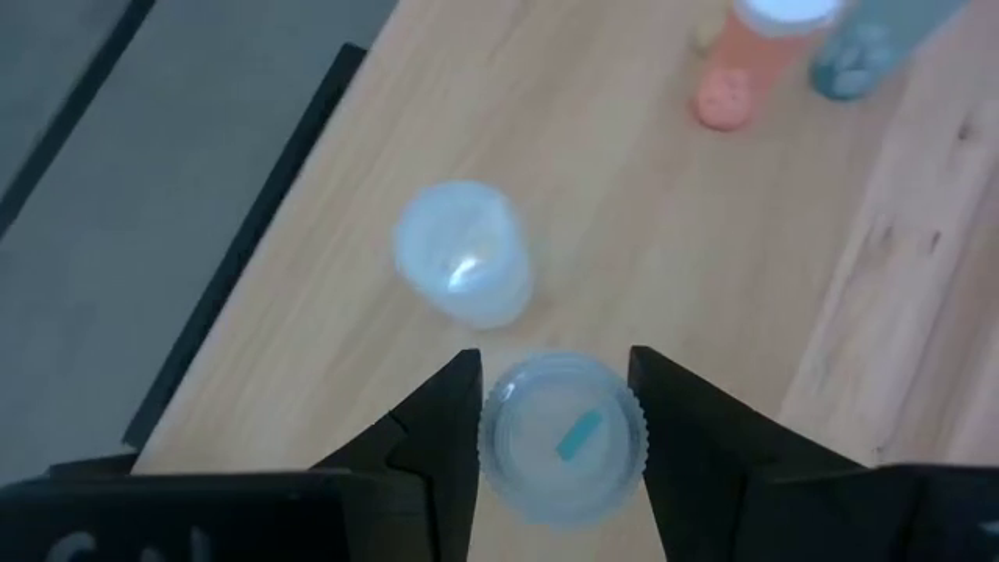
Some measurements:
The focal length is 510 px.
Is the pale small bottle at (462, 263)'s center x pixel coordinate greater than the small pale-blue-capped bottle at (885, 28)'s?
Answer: no
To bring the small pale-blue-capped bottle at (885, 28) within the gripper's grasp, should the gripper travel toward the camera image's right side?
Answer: yes
